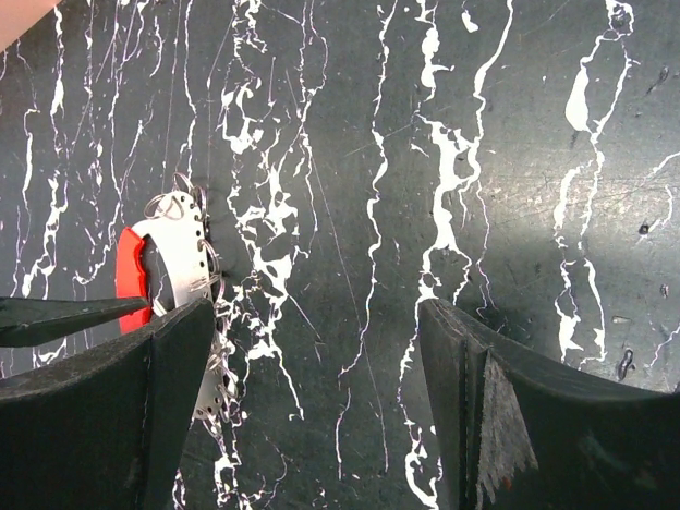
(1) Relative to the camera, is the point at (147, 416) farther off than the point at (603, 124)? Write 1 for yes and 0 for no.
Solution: 0
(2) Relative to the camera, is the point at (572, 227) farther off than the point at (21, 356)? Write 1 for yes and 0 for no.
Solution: 0
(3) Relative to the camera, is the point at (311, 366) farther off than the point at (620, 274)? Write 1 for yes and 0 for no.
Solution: 1
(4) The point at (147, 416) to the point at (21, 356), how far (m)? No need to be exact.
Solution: 0.37
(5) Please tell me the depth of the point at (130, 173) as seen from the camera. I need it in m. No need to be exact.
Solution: 0.31
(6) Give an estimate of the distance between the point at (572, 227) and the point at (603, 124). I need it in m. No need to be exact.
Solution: 0.04
